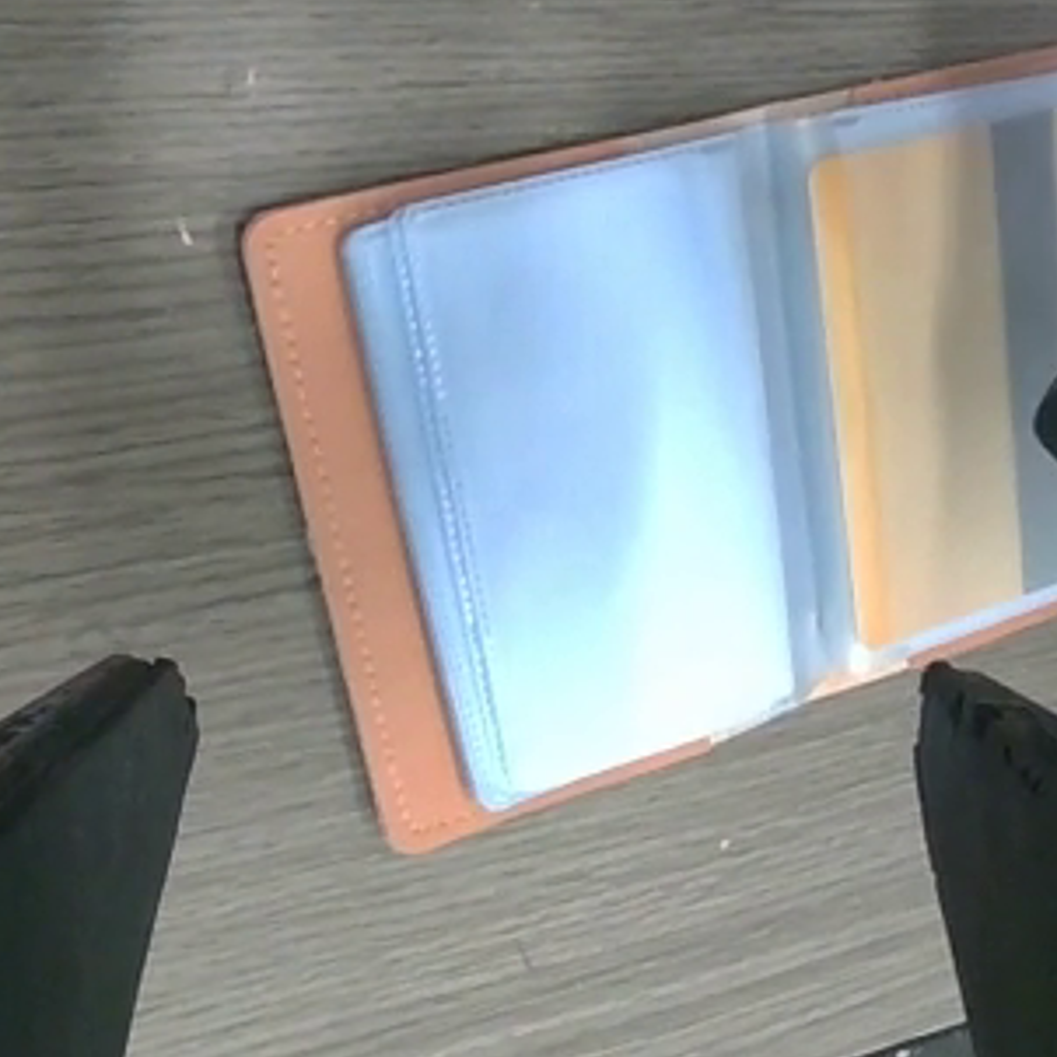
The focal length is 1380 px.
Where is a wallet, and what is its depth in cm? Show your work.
Pixel: (670, 460)
Edge pixels: (680, 131), (806, 698)
Span in pixels = sqrt((806 - 680)**2 + (698 - 131)**2) = 581 px
Actual span ~ 9.8 cm
Distance = focal length * actual span / span in pixels = 1380 * 9.8 / 581 = 23.3 cm
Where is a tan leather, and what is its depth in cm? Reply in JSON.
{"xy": [288, 250], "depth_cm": 19.3}
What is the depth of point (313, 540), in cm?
20.6
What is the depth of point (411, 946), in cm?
23.5
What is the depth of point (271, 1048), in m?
0.23
